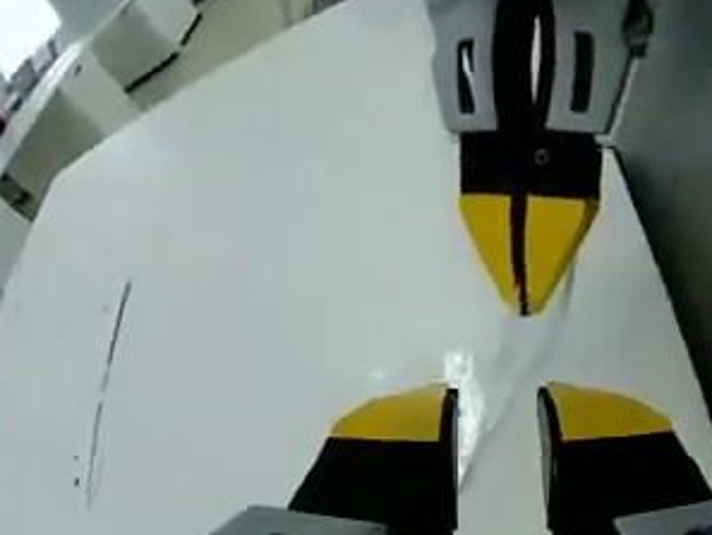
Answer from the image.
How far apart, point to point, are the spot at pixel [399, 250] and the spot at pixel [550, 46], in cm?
25.7 cm
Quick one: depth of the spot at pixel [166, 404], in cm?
46.5 cm
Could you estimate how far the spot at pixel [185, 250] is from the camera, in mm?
578 mm
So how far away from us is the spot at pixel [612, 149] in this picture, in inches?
13.0 in
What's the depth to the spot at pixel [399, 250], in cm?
39.9 cm
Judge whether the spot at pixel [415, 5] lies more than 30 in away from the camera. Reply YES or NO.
NO
